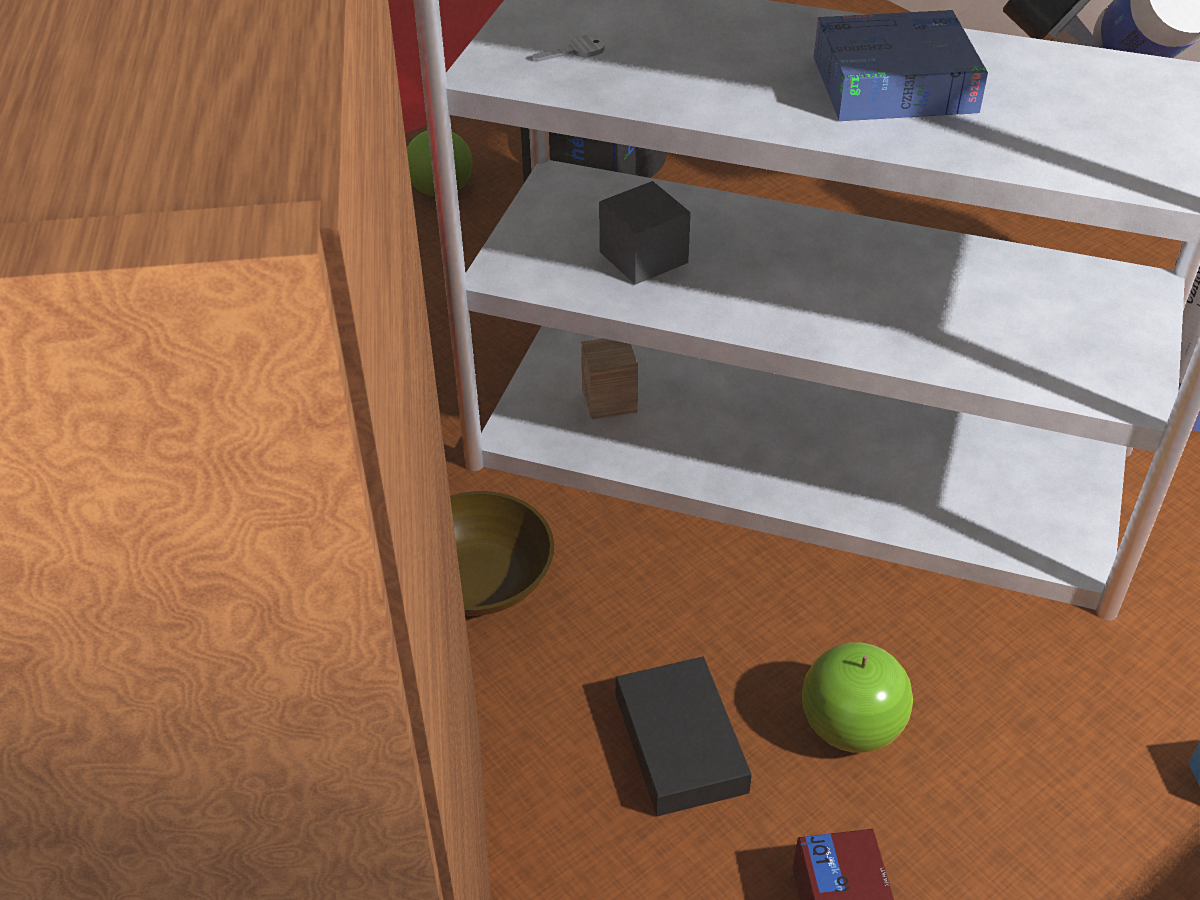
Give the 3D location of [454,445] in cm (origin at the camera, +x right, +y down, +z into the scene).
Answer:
(-11.2, -0.3, 107.0)

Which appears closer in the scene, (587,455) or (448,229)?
(448,229)

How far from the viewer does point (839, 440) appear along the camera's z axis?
3.426 ft

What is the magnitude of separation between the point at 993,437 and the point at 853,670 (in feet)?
0.943

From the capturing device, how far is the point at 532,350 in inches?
44.15

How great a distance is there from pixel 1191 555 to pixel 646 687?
0.409 m

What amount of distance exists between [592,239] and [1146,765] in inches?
19.60

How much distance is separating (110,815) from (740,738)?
0.557m

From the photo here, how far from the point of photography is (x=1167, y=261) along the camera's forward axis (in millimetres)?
1225

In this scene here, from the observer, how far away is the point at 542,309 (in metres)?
0.924

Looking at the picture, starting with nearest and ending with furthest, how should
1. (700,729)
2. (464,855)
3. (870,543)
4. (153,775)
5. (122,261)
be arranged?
(122,261), (153,775), (464,855), (700,729), (870,543)

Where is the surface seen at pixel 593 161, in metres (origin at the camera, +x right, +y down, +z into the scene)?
(-0.006, -0.248, 1.196)

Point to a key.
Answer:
(575, 48)

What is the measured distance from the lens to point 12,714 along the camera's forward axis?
1.112ft

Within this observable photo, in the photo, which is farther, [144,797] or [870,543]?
[870,543]

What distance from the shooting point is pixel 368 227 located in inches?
13.19

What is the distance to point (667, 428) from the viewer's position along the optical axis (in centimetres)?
105.5

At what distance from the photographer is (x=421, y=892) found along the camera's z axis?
42.2 centimetres
